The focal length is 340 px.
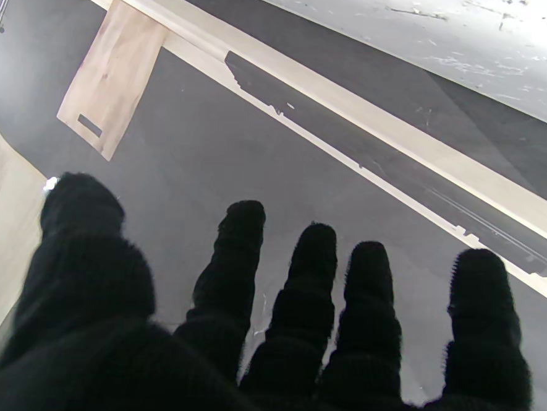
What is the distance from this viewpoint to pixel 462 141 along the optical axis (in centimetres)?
45.6

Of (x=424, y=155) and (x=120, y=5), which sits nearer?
(x=424, y=155)

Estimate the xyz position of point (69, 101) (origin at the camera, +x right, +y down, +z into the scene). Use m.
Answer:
(-0.458, -0.234, 0.717)

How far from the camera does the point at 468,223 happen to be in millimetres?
461

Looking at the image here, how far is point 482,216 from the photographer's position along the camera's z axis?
45.3 centimetres

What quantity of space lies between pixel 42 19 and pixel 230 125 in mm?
593

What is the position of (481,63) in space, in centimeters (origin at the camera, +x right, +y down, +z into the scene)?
(21.1, -14.4, 35.6)

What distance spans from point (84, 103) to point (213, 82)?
320mm

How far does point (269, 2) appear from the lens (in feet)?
1.681

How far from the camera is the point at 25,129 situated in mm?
755

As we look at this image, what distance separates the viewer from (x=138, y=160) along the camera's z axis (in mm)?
649

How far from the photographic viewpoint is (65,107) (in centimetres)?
72.0

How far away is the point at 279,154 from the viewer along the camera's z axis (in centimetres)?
55.9

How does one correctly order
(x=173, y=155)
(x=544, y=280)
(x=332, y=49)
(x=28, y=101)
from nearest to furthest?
(x=544, y=280) < (x=332, y=49) < (x=173, y=155) < (x=28, y=101)

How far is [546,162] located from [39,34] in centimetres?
101.2

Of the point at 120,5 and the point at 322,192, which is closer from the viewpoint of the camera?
the point at 322,192

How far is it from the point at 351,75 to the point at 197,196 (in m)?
0.323

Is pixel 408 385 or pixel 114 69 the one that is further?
pixel 114 69

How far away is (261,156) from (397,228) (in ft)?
0.780

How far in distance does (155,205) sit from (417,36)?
1.623 ft

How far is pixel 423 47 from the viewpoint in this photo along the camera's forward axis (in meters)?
0.394

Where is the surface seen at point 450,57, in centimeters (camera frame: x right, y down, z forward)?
(19.1, -16.1, 37.9)

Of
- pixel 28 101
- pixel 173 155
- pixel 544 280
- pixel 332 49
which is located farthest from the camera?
pixel 28 101
